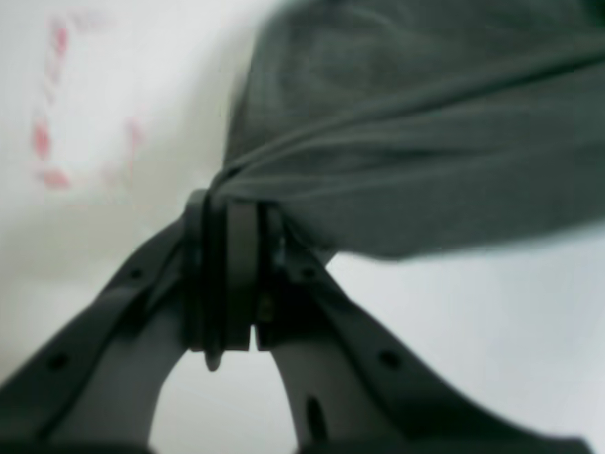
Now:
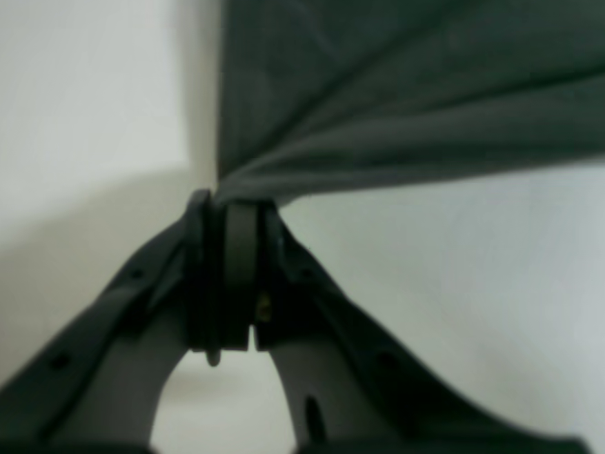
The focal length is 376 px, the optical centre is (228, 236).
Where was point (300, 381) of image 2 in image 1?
on the gripper
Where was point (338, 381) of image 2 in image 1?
on the gripper
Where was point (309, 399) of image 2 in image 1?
on the gripper
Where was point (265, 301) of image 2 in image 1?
on the gripper
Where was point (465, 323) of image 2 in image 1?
out of view
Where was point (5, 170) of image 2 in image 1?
out of view
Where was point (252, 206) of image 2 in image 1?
on the gripper
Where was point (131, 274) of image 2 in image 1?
on the gripper
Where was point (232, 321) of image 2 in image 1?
on the gripper
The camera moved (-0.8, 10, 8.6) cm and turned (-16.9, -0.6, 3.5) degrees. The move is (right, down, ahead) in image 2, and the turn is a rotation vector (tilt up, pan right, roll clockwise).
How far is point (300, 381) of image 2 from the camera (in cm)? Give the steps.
Same point in image 1: it moves with the camera, so can't triangulate
Depth ≈ 8.4 cm
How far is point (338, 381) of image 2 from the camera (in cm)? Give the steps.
Same point in image 1: it moves with the camera, so can't triangulate
Depth ≈ 6.6 cm
